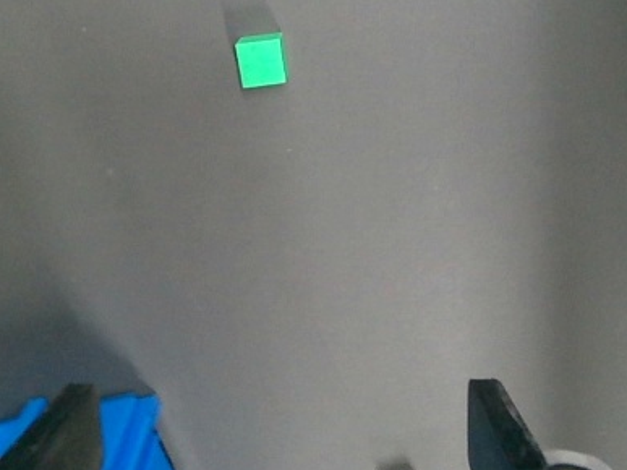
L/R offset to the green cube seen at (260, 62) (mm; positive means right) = -43
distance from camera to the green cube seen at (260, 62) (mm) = 502
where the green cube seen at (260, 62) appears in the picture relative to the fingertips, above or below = above
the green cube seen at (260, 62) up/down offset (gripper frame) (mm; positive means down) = -130
